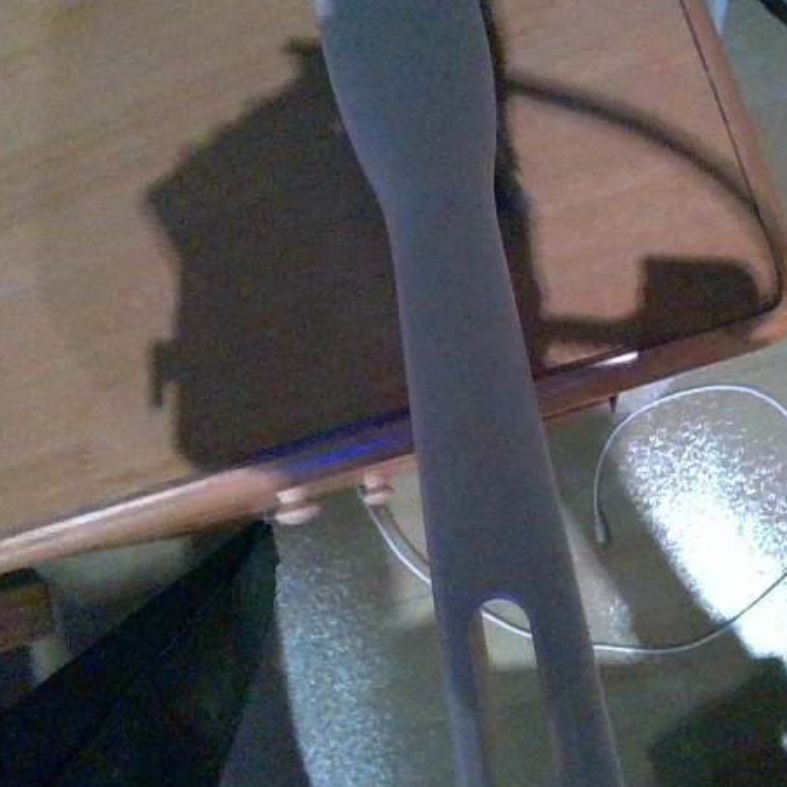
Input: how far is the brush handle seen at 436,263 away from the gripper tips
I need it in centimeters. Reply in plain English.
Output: The gap between the jaw tips and the brush handle seen at 436,263 is about 7.1 centimeters.
